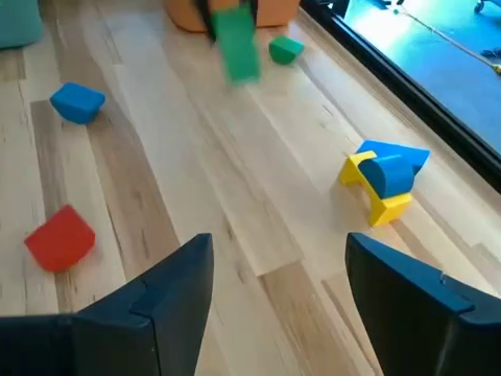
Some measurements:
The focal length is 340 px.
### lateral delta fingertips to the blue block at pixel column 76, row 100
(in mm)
173 millimeters to the left

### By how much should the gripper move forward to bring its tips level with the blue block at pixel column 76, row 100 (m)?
About 0.225 meters

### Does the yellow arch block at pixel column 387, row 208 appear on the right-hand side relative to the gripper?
Yes

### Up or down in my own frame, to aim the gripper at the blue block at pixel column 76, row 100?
Up

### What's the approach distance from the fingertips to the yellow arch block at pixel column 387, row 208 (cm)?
About 15.9 centimeters

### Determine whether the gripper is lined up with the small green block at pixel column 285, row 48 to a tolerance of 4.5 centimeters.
No

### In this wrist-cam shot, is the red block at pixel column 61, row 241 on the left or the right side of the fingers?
Left

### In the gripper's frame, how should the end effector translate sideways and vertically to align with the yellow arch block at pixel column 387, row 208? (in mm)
100 millimeters to the right / 57 millimeters down

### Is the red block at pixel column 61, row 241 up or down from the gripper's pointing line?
Down

